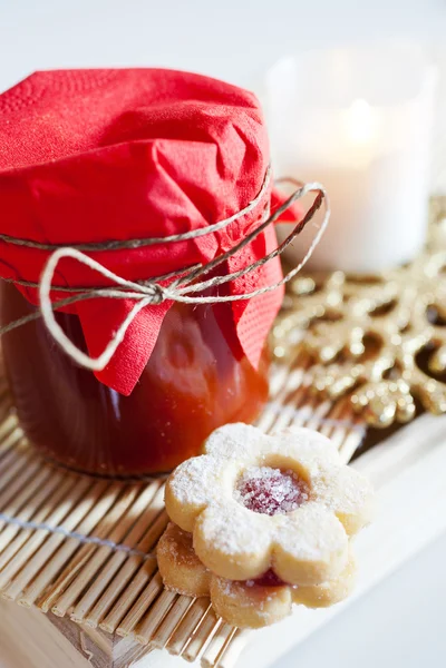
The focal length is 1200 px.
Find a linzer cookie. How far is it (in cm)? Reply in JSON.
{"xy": [262, 524], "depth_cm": 29.7}
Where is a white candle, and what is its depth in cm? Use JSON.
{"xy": [358, 148], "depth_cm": 41.0}
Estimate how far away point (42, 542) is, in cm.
33.8
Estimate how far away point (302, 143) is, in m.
0.413
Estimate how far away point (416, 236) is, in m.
0.437
